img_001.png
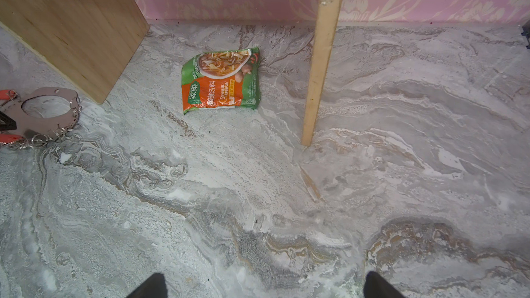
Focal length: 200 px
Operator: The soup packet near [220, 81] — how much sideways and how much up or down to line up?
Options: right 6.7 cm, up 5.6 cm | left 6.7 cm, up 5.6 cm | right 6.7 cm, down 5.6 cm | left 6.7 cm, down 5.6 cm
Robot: left 6.7 cm, up 5.6 cm
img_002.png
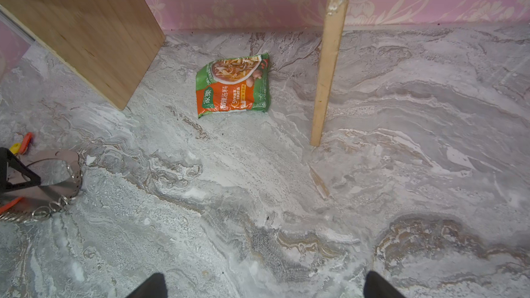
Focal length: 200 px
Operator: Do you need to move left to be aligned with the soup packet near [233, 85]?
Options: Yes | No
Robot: Yes
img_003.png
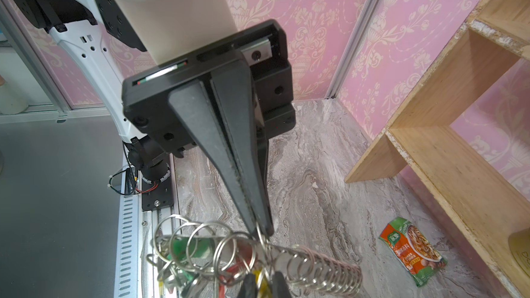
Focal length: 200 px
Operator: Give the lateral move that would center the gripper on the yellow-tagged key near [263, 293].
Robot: right 0.1 cm
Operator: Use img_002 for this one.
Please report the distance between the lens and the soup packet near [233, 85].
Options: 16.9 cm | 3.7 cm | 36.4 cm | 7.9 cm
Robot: 36.4 cm
